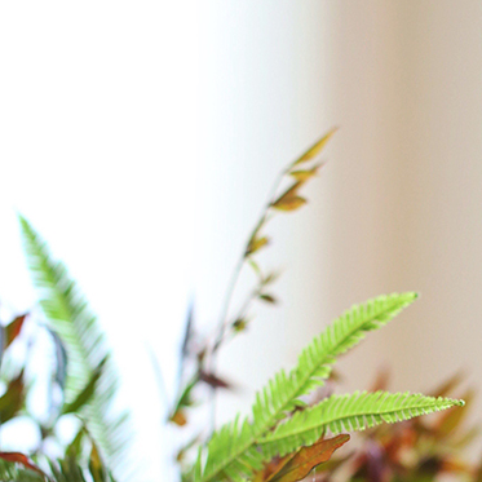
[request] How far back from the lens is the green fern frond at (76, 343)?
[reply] The green fern frond at (76, 343) sits about 0.866 m away.
